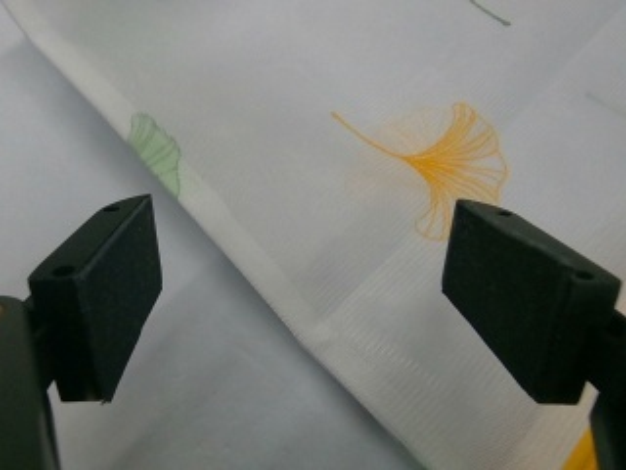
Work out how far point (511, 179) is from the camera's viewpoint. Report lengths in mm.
147 mm
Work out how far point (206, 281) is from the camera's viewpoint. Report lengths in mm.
125 mm
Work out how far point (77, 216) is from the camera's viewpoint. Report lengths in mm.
128 mm
